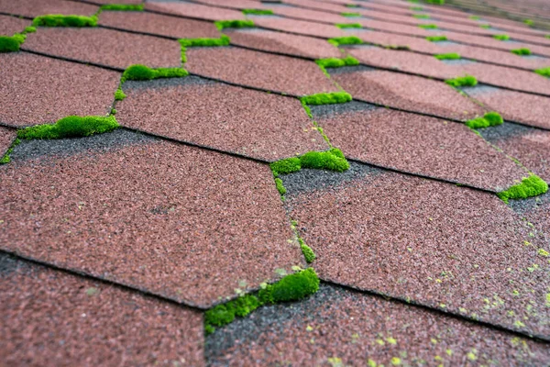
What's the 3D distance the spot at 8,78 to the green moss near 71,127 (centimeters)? 17.2 cm.
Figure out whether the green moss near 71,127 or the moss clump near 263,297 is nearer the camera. The moss clump.
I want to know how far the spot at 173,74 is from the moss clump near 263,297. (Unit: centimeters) 45.6 cm.
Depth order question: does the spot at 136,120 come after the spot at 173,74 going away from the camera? Nope.
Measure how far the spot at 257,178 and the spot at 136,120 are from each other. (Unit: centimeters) 19.5 cm.
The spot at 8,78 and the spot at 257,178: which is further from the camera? The spot at 8,78.
